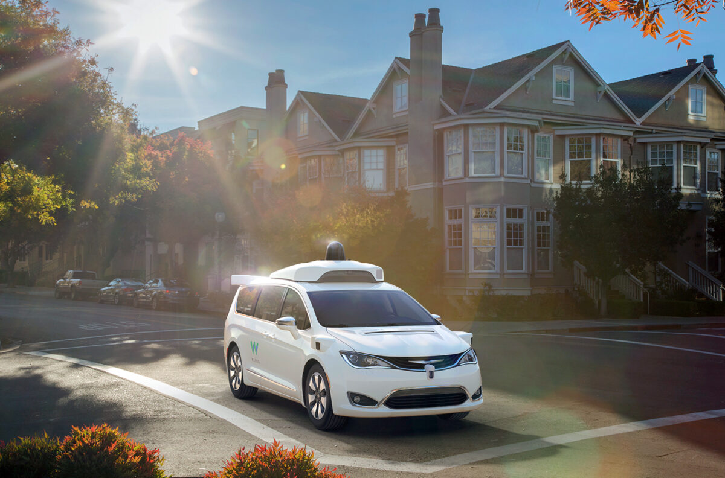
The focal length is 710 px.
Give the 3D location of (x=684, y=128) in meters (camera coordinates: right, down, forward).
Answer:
(14.71, -5.04, 32.31)

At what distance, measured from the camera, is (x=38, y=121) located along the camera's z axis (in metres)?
17.9

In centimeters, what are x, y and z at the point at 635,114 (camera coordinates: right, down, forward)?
(1236, -564, 3195)

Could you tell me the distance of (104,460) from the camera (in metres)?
4.48

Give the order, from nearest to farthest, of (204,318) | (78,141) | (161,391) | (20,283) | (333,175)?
(161,391) → (78,141) → (204,318) → (333,175) → (20,283)

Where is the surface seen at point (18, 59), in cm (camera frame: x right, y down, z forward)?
(-862, -450, 1770)

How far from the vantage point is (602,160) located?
29.5m

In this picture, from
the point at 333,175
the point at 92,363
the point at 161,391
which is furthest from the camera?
the point at 333,175

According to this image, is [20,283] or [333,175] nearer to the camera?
[333,175]

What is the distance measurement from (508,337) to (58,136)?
517 inches

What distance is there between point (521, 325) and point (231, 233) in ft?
59.7

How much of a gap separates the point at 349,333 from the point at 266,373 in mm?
1753

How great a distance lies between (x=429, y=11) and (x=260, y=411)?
23.6m

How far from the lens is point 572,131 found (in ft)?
94.8

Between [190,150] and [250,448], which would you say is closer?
[250,448]

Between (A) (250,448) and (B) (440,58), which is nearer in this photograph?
(A) (250,448)

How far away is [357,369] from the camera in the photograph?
24.2 feet

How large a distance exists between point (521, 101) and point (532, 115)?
1.45 m

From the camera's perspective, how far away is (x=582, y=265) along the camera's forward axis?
2838 cm

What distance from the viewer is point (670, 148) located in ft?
101

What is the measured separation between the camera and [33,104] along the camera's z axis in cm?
1783

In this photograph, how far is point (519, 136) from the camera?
27.6 meters

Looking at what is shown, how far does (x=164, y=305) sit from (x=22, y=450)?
90.8 feet
